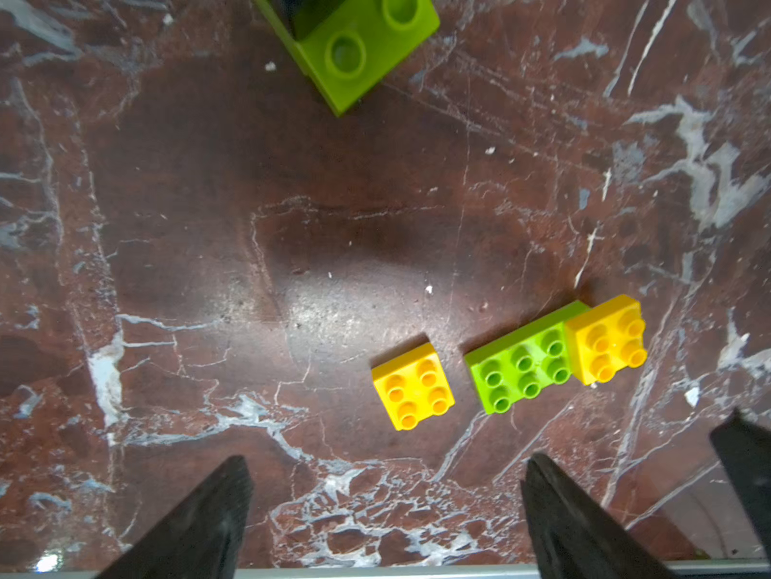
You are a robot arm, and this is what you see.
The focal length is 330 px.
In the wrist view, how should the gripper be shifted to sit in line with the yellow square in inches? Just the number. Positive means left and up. -4.0, 0.1
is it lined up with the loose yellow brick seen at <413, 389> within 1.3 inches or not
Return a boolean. True
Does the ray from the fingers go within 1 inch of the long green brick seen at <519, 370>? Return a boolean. False
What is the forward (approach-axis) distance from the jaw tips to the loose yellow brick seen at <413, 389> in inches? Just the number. 2.2
